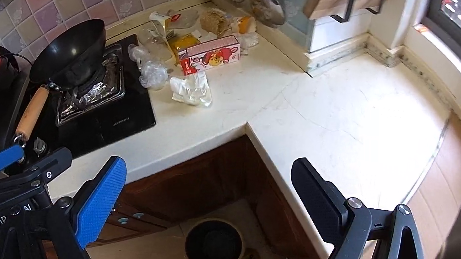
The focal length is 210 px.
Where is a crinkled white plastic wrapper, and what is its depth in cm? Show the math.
Position in the image: (192, 89)
Endpoints: (172, 95), (209, 88)
Span in the image = √((209 - 172)² + (95 - 88)²) = 38 px
True span ≈ 7.4 cm
Distance = focal length × true span / span in the image = 210 × 7.4 / 38 = 40.9 cm
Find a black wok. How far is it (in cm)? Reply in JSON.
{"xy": [76, 62], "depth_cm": 34.9}
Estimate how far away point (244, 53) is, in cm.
49.2
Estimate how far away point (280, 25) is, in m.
0.452
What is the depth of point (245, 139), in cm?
44.1
